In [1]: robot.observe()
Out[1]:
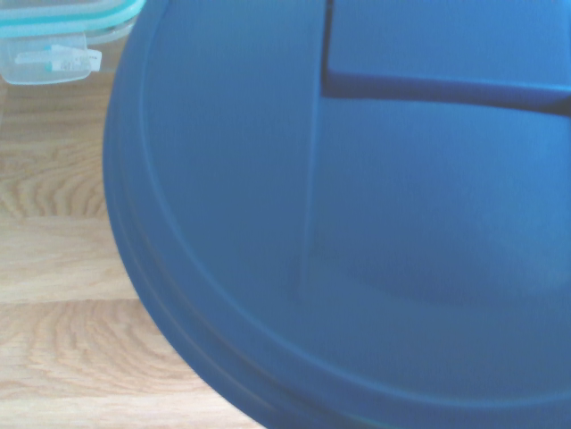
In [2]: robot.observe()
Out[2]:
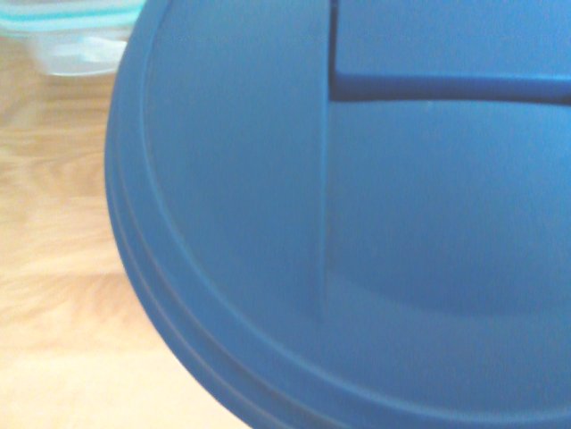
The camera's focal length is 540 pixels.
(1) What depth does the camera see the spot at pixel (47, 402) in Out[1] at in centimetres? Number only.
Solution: 28.0
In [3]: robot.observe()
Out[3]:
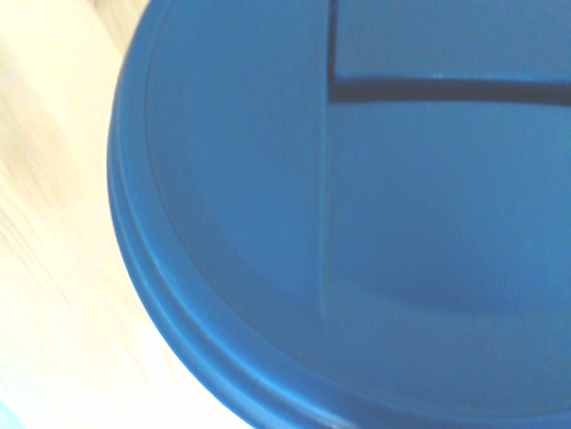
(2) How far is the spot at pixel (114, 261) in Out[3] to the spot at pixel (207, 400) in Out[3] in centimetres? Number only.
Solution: 14.6
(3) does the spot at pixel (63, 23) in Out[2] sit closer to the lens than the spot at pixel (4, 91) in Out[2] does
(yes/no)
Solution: Yes
